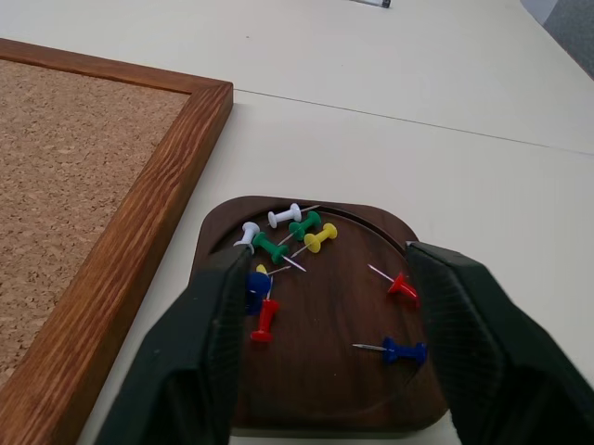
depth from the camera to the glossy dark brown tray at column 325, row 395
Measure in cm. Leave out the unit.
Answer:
11.8
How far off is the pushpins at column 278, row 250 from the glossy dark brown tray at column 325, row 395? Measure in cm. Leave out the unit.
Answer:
5.6
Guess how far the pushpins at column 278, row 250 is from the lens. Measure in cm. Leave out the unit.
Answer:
14.8
